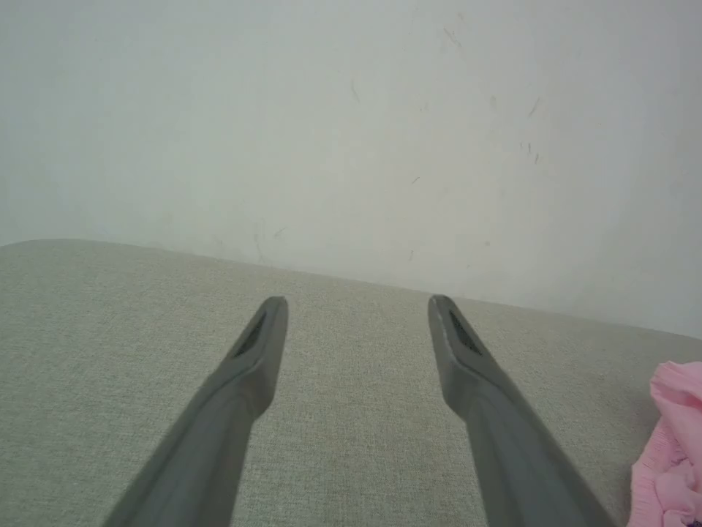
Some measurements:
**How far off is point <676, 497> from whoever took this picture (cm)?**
21.4 cm

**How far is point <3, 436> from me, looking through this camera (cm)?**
20.9 cm

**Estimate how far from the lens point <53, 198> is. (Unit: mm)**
569 mm

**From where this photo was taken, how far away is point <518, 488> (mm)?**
56 mm

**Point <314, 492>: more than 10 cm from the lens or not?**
yes

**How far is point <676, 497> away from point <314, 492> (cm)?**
23.1 cm

